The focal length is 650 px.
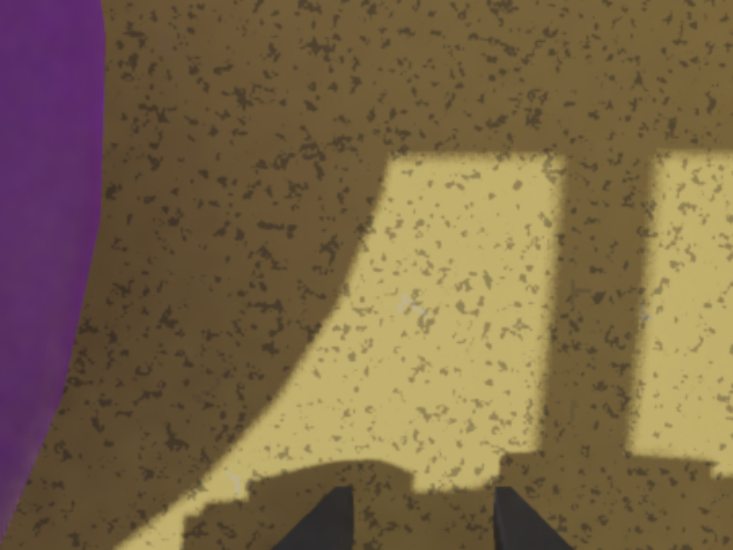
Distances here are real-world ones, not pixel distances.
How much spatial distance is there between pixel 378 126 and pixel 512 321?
0.127ft

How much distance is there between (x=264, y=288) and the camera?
10.7 cm

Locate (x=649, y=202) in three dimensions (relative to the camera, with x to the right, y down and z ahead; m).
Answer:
(0.048, -0.012, 0.108)

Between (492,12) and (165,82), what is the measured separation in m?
0.054

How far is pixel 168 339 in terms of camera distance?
0.107m

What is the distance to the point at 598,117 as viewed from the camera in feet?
0.357

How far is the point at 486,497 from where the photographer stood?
10.5cm

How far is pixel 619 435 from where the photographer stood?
10.6cm

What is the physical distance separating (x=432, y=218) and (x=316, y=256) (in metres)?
0.020

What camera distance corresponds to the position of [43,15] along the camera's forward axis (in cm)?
3.7

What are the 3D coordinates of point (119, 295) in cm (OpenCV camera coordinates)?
(-3.9, 0.3, 10.7)

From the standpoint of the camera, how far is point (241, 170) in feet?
0.355

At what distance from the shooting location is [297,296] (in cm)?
10.7

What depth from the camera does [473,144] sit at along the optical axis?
0.356ft

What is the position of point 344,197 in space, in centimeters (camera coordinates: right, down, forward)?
(-0.3, -1.2, 10.8)
